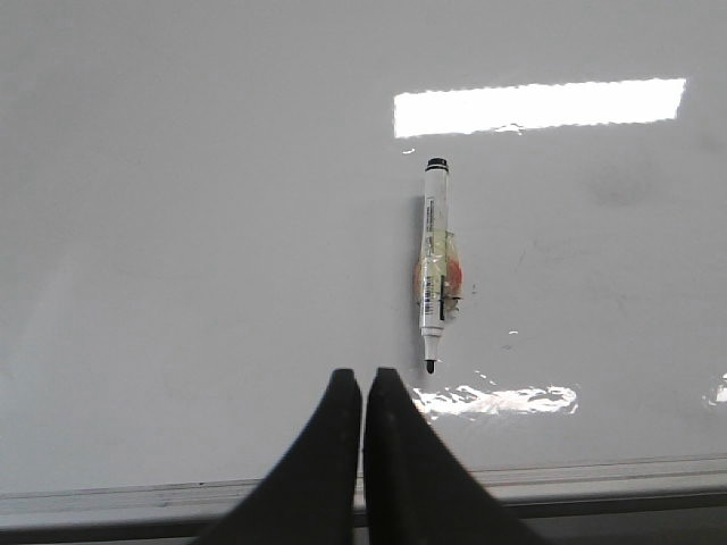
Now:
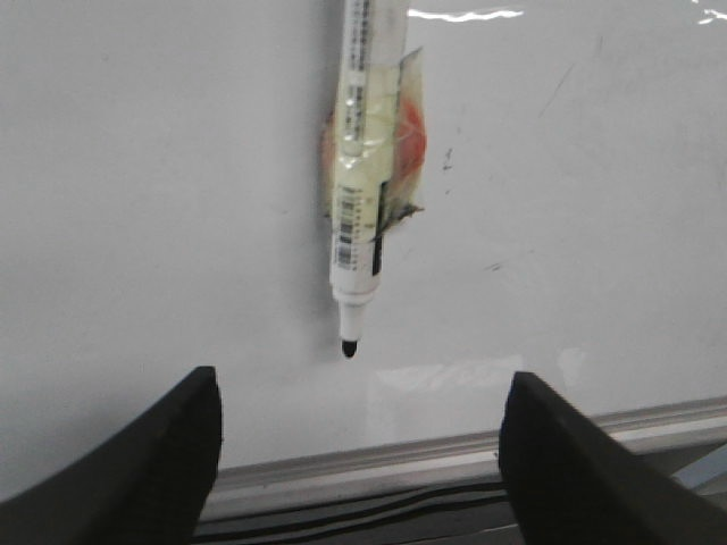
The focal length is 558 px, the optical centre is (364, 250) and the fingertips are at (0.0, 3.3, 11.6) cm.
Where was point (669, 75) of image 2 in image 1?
[574, 256]
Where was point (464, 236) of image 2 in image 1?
[487, 324]
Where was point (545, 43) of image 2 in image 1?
[508, 242]
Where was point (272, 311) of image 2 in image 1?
[389, 356]
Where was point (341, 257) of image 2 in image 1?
[425, 308]
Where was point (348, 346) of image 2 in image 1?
[429, 364]
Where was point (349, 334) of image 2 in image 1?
[430, 356]
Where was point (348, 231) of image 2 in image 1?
[428, 296]
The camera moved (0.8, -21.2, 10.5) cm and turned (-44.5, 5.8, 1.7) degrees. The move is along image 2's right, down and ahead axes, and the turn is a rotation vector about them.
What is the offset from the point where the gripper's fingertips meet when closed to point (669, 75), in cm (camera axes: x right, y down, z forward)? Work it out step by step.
Match in image 1: (574, 256)
Lens distortion: small
Corrected for the turn = (574, 256) rotated by (44.5, -5.8, -1.7) degrees = (567, -284)
Disparity in y = -284 − 75 = -359 px
Pixels from centre = -284 − 250 = -534 px
Depth = (focal length × move down − pixels from centre × move ahead) ÷ disparity = (558 × (-21.2) − (-534) × 10.5) ÷ (-359) = (-11829.6 − (-5607)) ÷ (-359) = -6222.6 ÷ (-359) = 17.3 cm
Right of the camera = (x − centre x) × depth ÷ focal length = (669 − 364) × 17.3 ÷ 558 = 9.5 cm
Down from the camera = (y − centre y) × depth ÷ focal length = (75 − 250) × 17.3 ÷ 558 = -5.4 cm
Offset = (right, down, depth) − fingertips = (9.5, -5.4, 17.3) − (0.0, 3.3, 11.6) = (9.5, -8.7, 5.7) cm
Between the fingers? no
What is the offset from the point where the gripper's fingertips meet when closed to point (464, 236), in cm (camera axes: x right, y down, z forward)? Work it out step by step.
Match in image 1: (487, 324)
Lens distortion: small
Corrected for the turn = (487, 324) rotated by (44.5, -5.8, -1.7) degrees = (443, -171)
Disparity in y = -171 − 236 = -407 px
Pixels from centre = -171 − 250 = -421 px
Depth = (focal length × move down − pixels from centre × move ahead) ÷ disparity = (558 × (-21.2) − (-421) × 10.5) ÷ (-407) = (-11829.6 − (-4420.5)) ÷ (-407) = -7409.1 ÷ (-407) = 18.2 cm
Right of the camera = (x − centre x) × depth ÷ focal length = (464 − 364) × 18.2 ÷ 558 = 3.3 cm
Down from the camera = (y − centre y) × depth ÷ focal length = (236 − 250) × 18.2 ÷ 558 = -0.5 cm
Offset = (right, down, depth) − fingertips = (3.3, -0.5, 18.2) − (0.0, 3.3, 11.6) = (3.3, -3.8, 6.6) cm
Between the fingers? no
